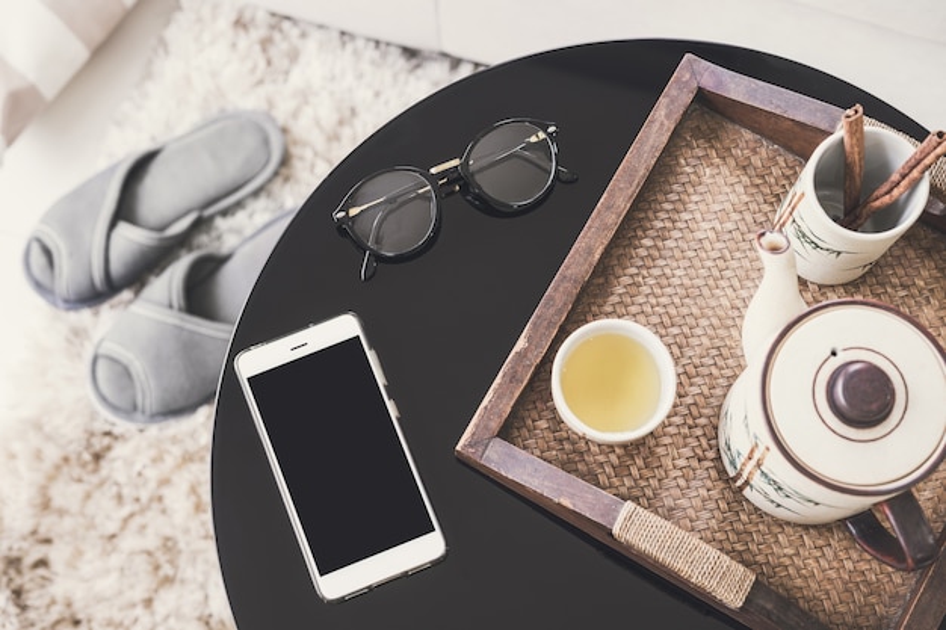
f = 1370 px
Distance between the tea cup @ 612,381 and the white ceramic cup @ 827,206 please -> 14.7 cm
Can you tell how far the smartphone @ 340,458 is from the camera? -> 79.5 cm
Distance between the smartphone @ 340,458 and the teapot lid @ 857,396 please -> 31.4 cm
By what amount is the tea cup @ 612,381 deeper than the teapot lid @ 857,396? -> 14.1 cm
closer to camera: the white ceramic cup @ 827,206 or the spot at 786,27? -> the white ceramic cup @ 827,206
For this image, determine the depth of the spot at 256,390. -> 80.3 cm
depth from camera for the spot at 774,126 -> 77.9 cm
Give me the direct distance from the spot at 711,455 to the spot at 774,126. -> 19.2 cm
